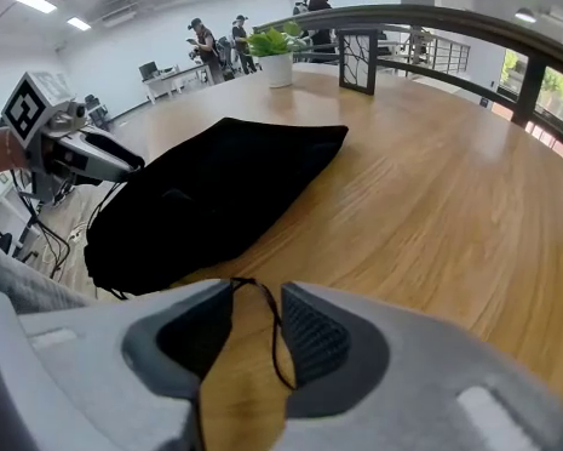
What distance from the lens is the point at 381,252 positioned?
0.496 feet

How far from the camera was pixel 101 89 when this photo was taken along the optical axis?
272.7 cm

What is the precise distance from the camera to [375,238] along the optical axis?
159 millimetres

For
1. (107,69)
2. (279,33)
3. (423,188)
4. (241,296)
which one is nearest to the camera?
(241,296)

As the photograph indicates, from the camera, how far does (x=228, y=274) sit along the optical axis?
0.501 feet

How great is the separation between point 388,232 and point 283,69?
525mm

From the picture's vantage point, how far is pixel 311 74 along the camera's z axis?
529 millimetres

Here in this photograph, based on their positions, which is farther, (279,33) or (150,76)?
(150,76)

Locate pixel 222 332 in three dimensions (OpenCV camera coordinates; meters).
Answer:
(-0.033, 0.065, 0.100)

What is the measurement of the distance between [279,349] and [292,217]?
113 millimetres

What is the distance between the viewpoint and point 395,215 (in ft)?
0.558

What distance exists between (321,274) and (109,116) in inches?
271.36

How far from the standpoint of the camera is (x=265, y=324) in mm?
129

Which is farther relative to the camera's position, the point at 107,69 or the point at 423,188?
the point at 107,69

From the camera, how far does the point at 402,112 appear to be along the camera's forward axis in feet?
0.970

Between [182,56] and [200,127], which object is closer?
[200,127]

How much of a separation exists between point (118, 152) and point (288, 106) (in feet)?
1.143

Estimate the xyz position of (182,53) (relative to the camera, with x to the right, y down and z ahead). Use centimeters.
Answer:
(-267.9, -473.6, 322.9)

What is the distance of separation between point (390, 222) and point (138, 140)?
11.673 ft

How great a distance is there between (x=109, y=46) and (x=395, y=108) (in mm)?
6694

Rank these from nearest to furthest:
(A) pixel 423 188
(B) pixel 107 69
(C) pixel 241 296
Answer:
(C) pixel 241 296
(A) pixel 423 188
(B) pixel 107 69

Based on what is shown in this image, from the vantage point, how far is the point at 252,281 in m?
0.148

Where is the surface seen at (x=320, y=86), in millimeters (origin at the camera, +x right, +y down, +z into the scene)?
(123, -382, 424)
